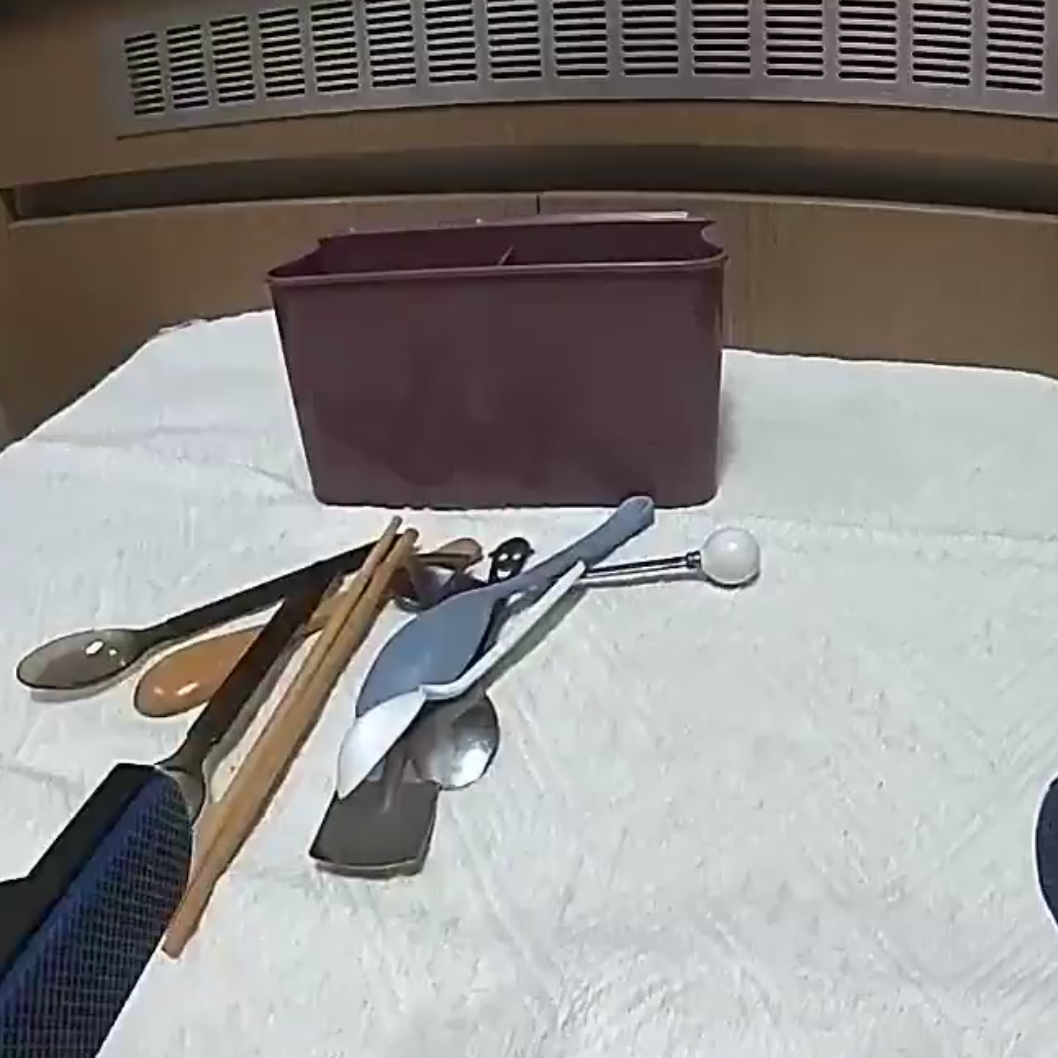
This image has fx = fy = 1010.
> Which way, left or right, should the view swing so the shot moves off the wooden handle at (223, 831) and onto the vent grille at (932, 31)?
right
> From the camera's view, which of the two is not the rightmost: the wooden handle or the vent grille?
the wooden handle
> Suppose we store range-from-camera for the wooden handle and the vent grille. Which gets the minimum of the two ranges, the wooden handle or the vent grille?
the wooden handle
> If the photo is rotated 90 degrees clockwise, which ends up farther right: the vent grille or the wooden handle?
the vent grille
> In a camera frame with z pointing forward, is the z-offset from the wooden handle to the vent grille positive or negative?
positive
